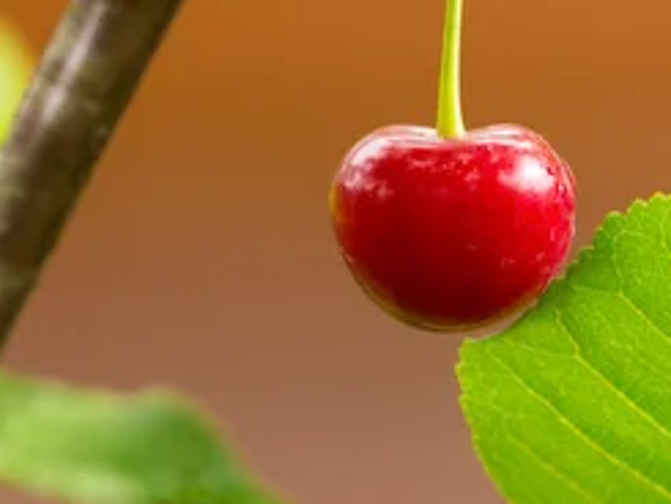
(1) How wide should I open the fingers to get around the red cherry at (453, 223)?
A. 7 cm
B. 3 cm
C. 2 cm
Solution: C. 2 cm
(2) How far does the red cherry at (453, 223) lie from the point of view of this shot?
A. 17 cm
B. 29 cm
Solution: B. 29 cm
